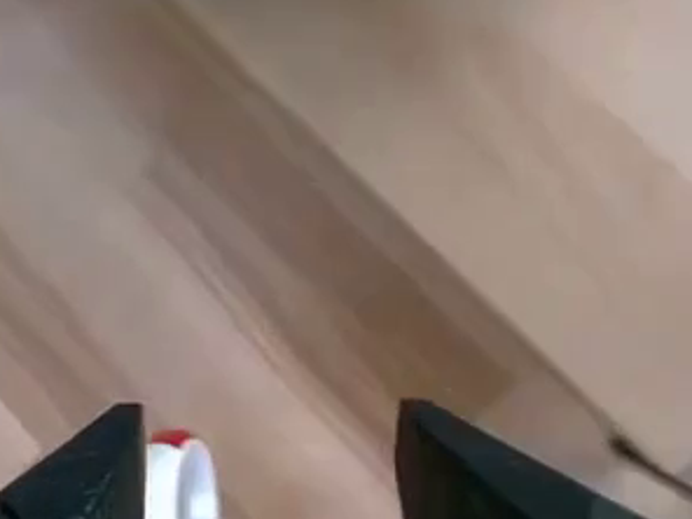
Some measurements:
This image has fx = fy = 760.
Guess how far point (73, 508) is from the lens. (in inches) Estimated at 2.6 inches.
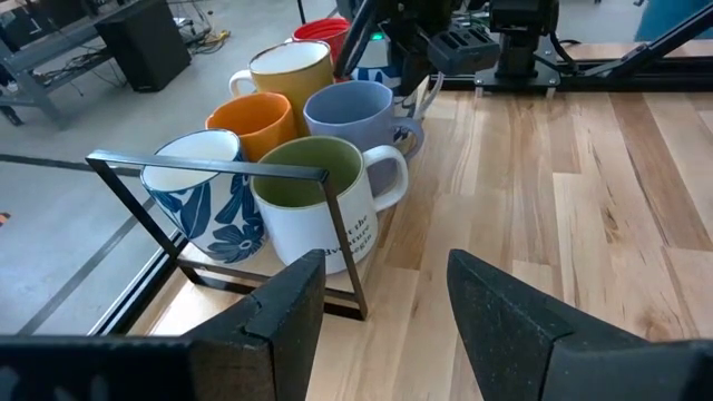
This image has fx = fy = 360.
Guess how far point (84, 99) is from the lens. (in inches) Estimated at 125.4 inches.
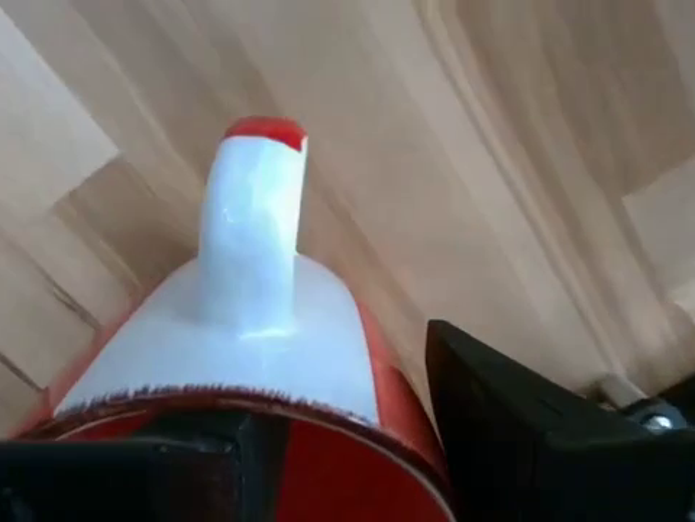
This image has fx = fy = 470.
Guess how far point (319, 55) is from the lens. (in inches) Estimated at 5.8 inches.
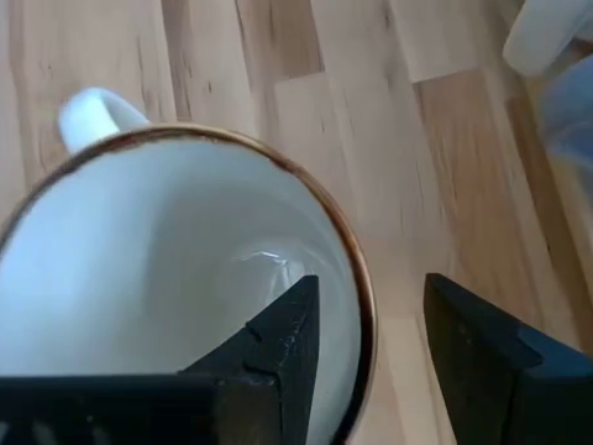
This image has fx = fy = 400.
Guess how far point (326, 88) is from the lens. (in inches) Estimated at 8.7 inches.
